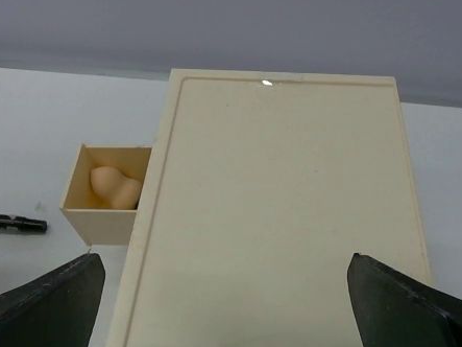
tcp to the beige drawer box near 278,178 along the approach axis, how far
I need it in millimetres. ~103 mm
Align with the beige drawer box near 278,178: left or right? right
